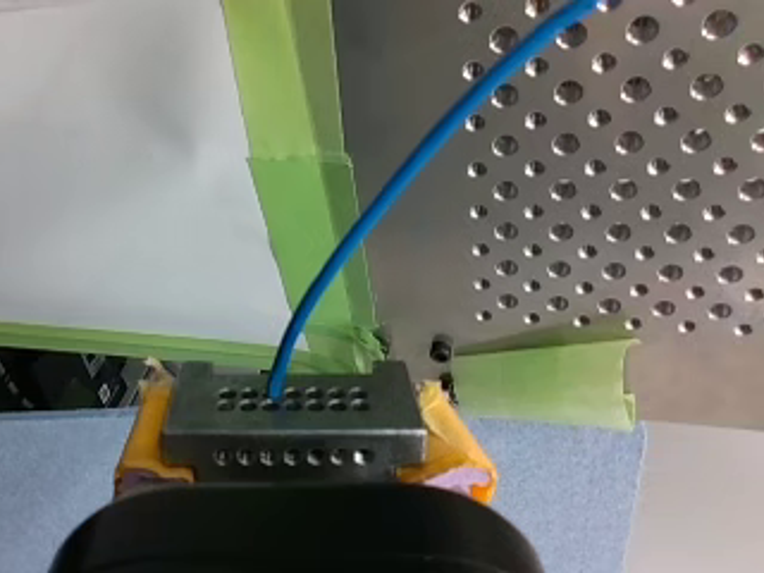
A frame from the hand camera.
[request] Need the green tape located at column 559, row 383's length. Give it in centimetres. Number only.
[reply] 7.3
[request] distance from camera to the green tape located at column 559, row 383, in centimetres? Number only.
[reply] 32.4
